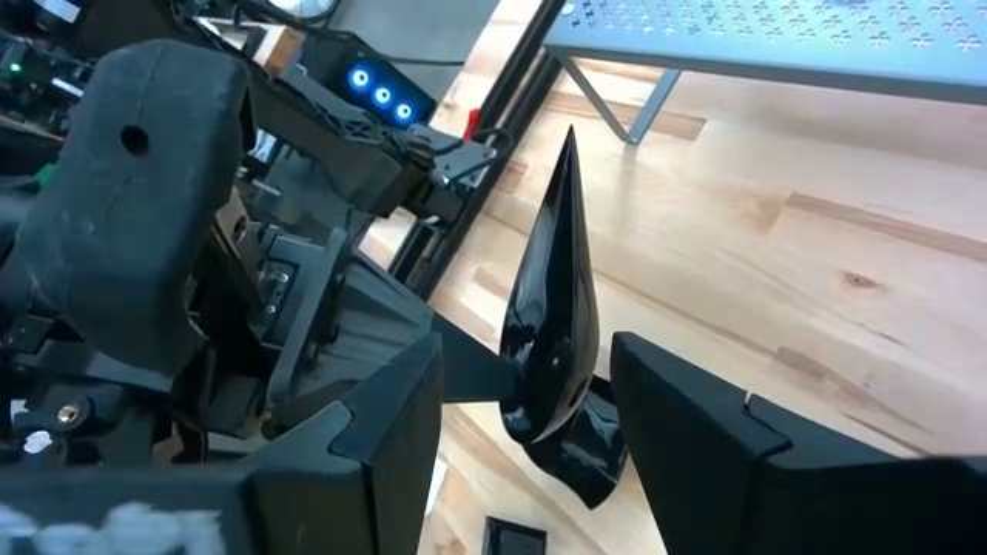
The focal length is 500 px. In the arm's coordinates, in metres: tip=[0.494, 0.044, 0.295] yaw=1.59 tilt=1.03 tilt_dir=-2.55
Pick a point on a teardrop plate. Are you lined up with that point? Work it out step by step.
Teardrop plate: pixel (551, 315)
Spot straight below the gripper: (827, 456)
Gap right in the picture: about -0.020 m
Gap up in the picture: about 0.025 m
Picture right, in the arm's axes = (cos(yaw), sin(yaw)) = (cos(1.59), sin(1.59)) = (-0.019, 1.000)
Picture up, in the arm's axes = (-sin(yaw), cos(yaw)) = (-1.000, -0.019)
Move = gap right * picture right + gap up * picture up = -0.020 * (-0.019, 1.000) + 0.025 * (-1.000, -0.019) = (-0.025, -0.020) m
New position = tip + move = (0.494, 0.044) + (-0.025, -0.020) = (0.469, 0.024) m
Distance to move = sqrt((-0.025)^2 + (-0.020)^2) = 0.032 m
Lined up (within 0.02 m)? 0.032 >= 0.02, so no
